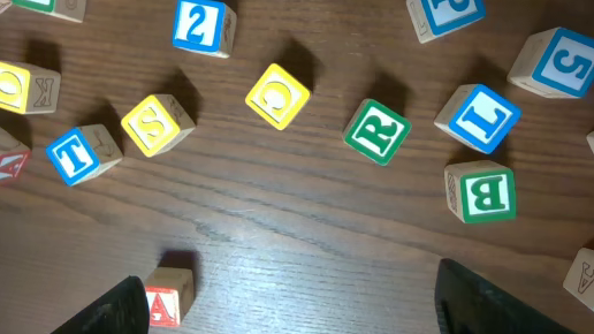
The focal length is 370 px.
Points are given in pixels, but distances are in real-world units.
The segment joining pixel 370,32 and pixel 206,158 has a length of 13.9 centimeters.
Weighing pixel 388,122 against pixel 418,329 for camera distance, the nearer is pixel 388,122.
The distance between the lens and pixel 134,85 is 25.9 centimeters.
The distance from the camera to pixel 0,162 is 24.9 centimeters.
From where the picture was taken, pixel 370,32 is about 24.1 centimeters away.
